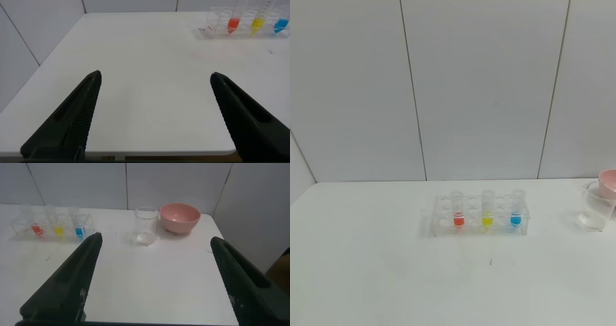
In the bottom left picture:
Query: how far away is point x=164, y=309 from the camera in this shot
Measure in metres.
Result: It's about 0.337 m away.
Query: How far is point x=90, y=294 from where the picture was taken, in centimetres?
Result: 36.0 cm from the camera.
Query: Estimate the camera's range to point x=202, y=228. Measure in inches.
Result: Depth: 23.1 in.
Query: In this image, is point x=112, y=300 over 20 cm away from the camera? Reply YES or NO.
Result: YES
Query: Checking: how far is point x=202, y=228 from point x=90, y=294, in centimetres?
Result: Around 47.0 cm.
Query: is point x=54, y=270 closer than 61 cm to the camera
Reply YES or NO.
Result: YES
